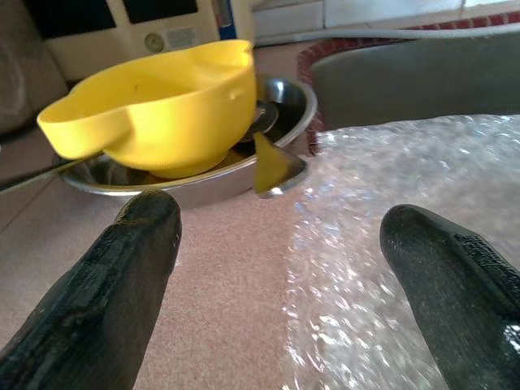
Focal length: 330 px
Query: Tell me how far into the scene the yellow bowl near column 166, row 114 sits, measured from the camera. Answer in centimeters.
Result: It's roughly 15.4 cm from the lens.
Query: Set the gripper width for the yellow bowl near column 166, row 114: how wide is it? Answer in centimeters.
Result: Close to 10.6 cm.
